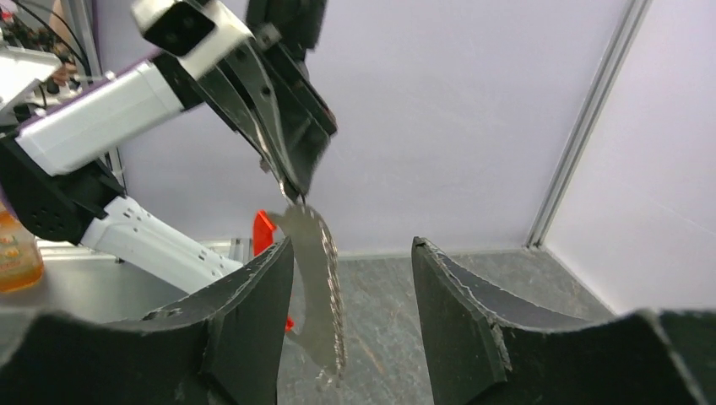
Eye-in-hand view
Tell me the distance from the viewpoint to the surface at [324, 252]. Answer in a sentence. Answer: The surface at [324, 252] sits 23.8 cm from the camera.
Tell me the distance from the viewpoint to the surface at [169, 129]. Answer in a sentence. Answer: The surface at [169, 129] sits 68.3 cm from the camera.
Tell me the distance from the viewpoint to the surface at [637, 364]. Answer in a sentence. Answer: The surface at [637, 364] sits 3.6 cm from the camera.
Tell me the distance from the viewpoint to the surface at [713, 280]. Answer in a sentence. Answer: The surface at [713, 280] sits 62.3 cm from the camera.
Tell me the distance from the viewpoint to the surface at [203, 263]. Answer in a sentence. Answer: The surface at [203, 263] sits 48.4 cm from the camera.
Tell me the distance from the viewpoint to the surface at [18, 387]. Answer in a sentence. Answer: The surface at [18, 387] sits 3.3 cm from the camera.
